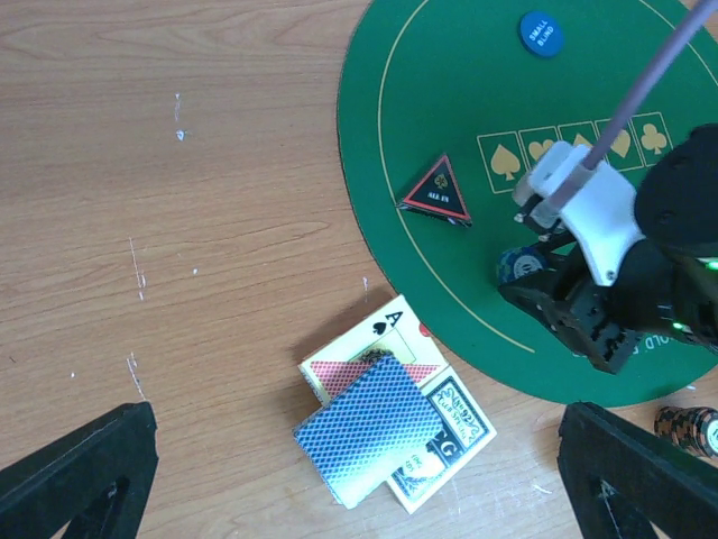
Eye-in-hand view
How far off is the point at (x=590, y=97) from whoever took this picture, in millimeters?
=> 438 mm
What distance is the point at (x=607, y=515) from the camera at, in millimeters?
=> 79 mm
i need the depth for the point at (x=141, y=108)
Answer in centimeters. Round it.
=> 33 cm
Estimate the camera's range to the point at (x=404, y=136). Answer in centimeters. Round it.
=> 38 cm
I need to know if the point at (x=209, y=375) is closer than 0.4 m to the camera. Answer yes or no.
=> yes
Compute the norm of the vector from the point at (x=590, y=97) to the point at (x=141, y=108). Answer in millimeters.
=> 417 mm
